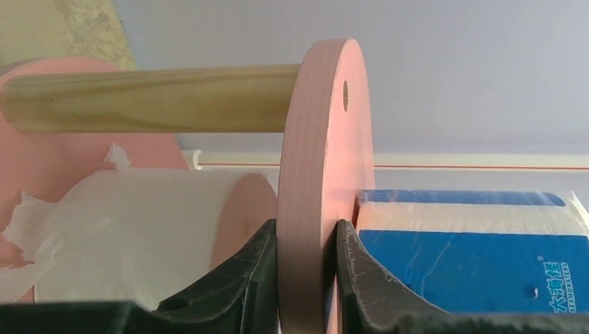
farther item, the spot at (x=323, y=5) vs the spot at (x=540, y=242)	spot at (x=323, y=5)
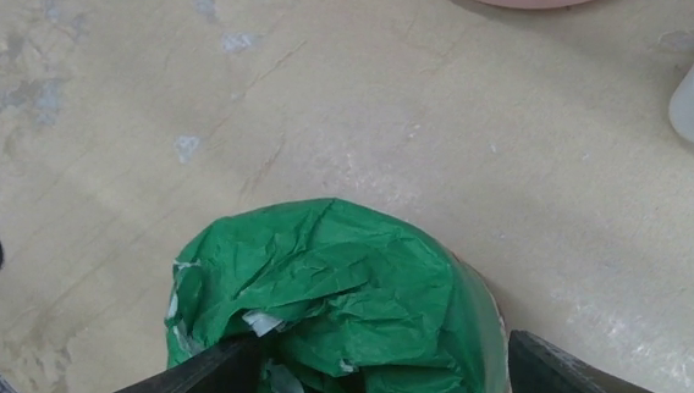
farther item, the spot at (x=102, y=144) vs the spot at (x=573, y=149)	spot at (x=102, y=144)
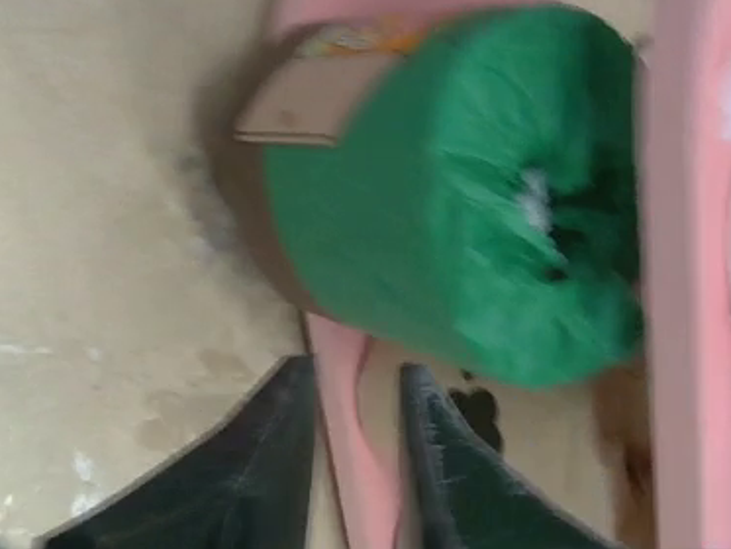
farther item, the spot at (x=408, y=28) vs the spot at (x=87, y=299)	spot at (x=87, y=299)
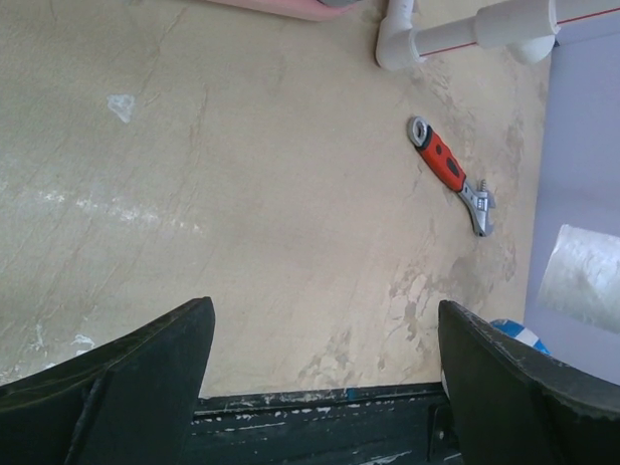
farther item, the spot at (x=141, y=13) vs the spot at (x=22, y=430)	spot at (x=141, y=13)
